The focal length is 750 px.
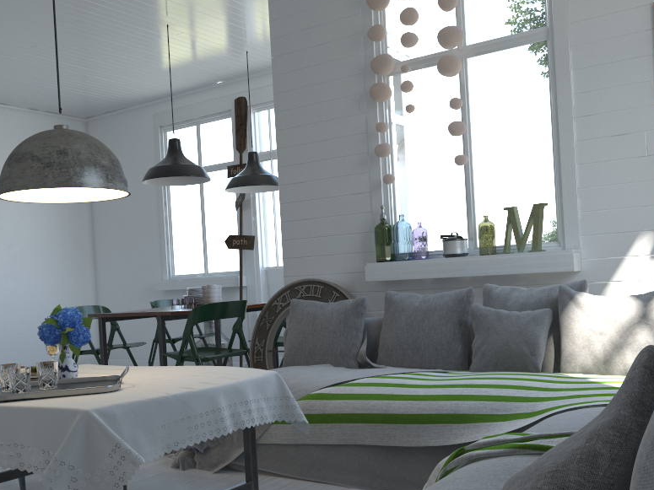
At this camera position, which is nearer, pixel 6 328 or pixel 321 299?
pixel 321 299

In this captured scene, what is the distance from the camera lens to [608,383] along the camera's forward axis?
3.64 metres

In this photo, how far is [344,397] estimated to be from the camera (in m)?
4.10

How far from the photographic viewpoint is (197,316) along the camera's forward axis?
5.83 meters

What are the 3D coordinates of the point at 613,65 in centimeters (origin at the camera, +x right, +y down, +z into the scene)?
(174, -109, 468)

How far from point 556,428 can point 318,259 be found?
128 inches

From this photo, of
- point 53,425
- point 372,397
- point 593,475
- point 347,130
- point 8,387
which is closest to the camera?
point 593,475

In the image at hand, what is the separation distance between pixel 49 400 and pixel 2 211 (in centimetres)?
762

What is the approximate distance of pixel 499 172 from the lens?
514 centimetres

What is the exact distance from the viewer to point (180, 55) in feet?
27.2

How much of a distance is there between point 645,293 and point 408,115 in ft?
6.69

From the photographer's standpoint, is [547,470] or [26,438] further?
[26,438]

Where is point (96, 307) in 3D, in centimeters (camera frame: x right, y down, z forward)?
(-238, 64, 762)

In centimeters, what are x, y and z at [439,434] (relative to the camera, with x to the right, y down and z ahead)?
(56, 94, 368)

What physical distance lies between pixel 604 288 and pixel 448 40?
6.31 feet

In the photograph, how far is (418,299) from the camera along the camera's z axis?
4.90 metres

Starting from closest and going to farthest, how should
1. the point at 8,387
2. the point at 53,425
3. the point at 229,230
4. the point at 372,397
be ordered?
the point at 53,425 < the point at 8,387 < the point at 372,397 < the point at 229,230

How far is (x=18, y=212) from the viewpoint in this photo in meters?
9.93

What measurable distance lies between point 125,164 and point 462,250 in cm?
672

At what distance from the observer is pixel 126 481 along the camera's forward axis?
2.66m

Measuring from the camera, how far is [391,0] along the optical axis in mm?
5605

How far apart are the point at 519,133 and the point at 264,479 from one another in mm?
2777

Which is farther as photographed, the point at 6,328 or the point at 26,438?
the point at 6,328
